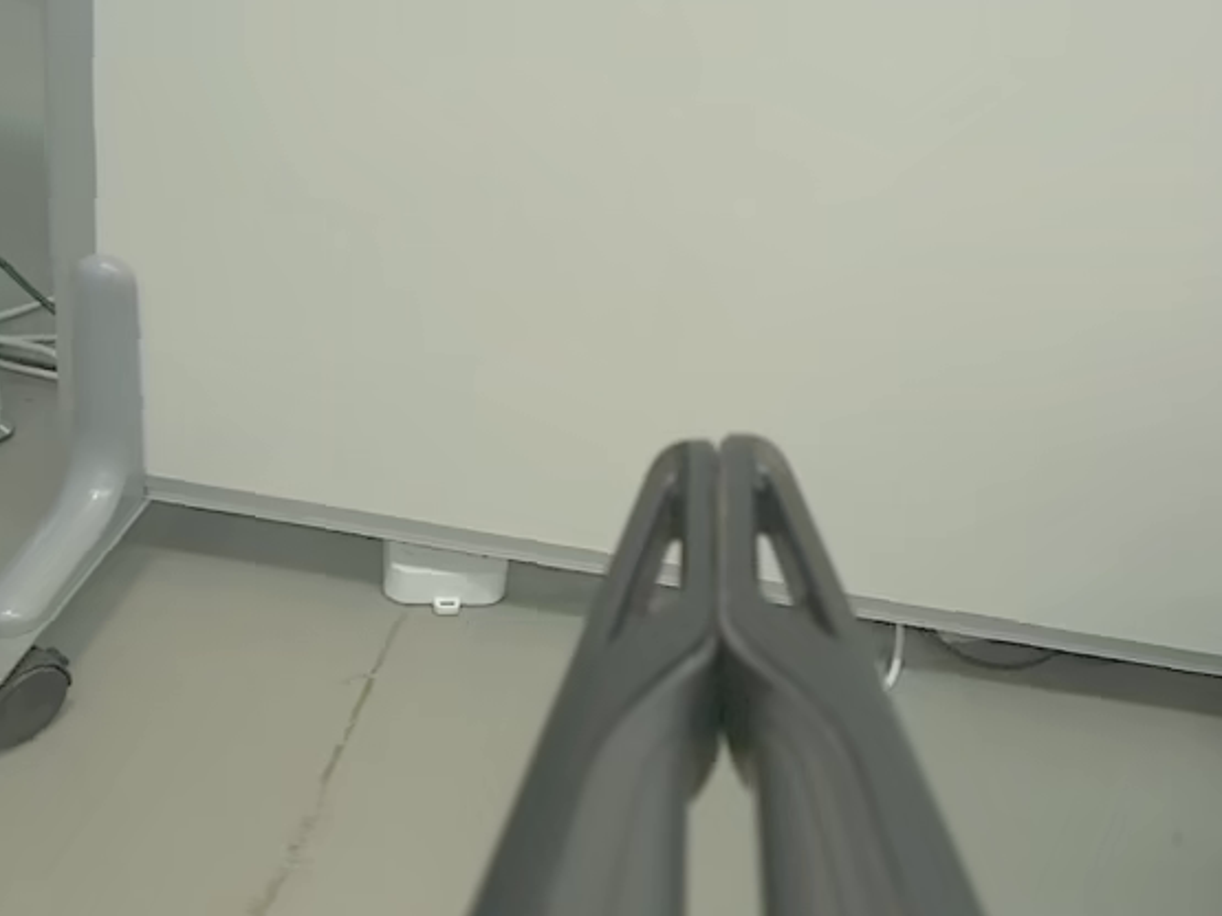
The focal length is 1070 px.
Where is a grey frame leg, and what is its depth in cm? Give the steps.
Position in the image: (106, 485)
Endpoints: (4, 681), (138, 308)
Apparent span = √((138 − 4)² + (681 − 308)²) = 396 px
True span ≈ 24.4 cm
Distance from the camera = focal length × true span / apparent span = 1070 × 24.4 / 396 = 65.9 cm
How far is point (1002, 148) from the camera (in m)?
0.665
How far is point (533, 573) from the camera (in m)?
0.889
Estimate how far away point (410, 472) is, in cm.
76.5
